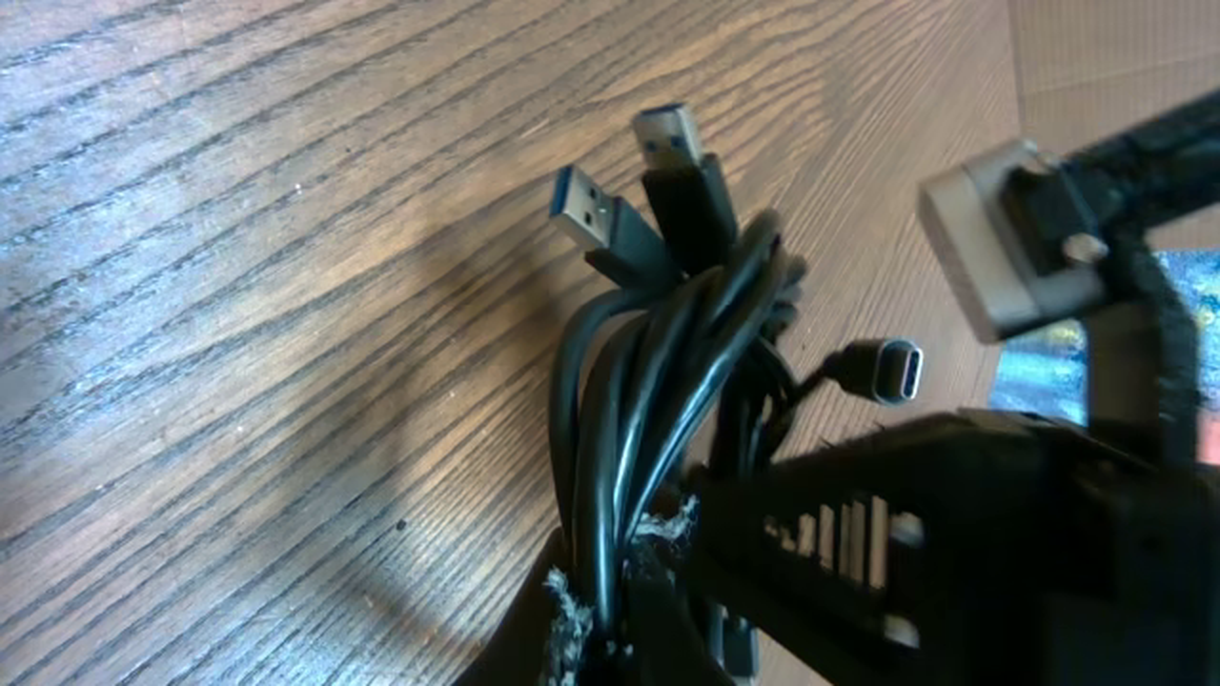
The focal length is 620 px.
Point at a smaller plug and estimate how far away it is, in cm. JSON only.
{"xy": [874, 368], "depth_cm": 15.0}
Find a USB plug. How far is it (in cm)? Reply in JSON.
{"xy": [633, 239], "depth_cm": 14.0}
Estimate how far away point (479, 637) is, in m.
0.16
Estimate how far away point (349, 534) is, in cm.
13.2
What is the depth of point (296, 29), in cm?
12.2
